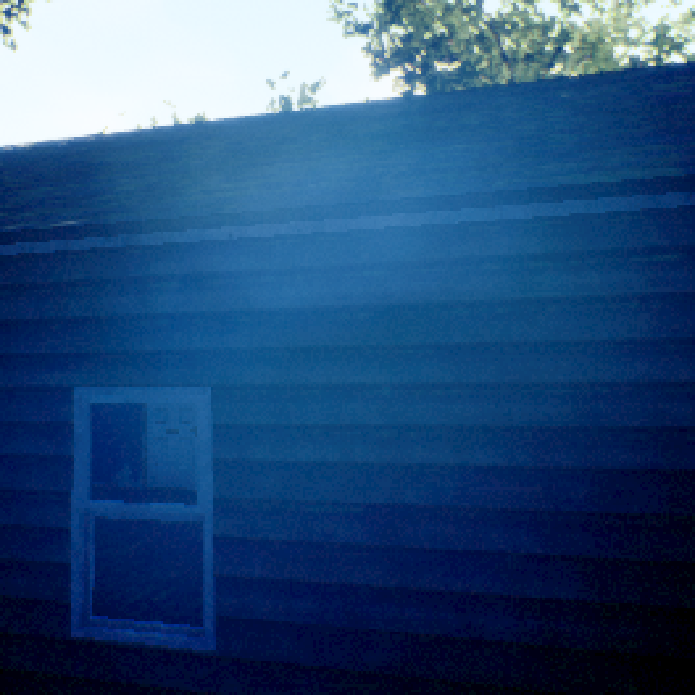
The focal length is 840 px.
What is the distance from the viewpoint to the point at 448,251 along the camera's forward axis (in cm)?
509

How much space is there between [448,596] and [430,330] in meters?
1.49

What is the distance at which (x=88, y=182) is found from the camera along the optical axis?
606 centimetres

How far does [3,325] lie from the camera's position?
597 centimetres

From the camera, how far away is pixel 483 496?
16.7 feet

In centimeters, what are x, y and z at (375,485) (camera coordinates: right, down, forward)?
(15, 78, 527)

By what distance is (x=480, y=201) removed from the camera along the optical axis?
3767 mm

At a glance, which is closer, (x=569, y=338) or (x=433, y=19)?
(x=569, y=338)

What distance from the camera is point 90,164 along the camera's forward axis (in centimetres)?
746

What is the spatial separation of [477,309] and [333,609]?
1979 mm

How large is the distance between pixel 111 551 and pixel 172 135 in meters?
5.91

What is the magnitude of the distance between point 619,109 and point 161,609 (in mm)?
6969

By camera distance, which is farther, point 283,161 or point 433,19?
point 433,19

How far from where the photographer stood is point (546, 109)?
6725mm

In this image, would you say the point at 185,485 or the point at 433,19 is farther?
the point at 433,19

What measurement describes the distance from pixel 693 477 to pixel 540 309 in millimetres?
1152

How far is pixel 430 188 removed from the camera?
156 inches

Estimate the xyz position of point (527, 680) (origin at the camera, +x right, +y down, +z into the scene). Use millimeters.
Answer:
(962, 1748, 5077)

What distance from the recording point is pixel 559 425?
4.97 m

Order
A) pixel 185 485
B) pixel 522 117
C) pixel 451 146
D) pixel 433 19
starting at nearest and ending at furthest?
pixel 451 146, pixel 522 117, pixel 185 485, pixel 433 19

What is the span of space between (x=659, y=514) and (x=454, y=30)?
1074 inches

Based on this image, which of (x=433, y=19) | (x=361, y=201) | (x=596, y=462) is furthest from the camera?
(x=433, y=19)

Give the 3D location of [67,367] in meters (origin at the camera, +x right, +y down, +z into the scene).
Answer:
(-1.95, 0.11, 5.84)
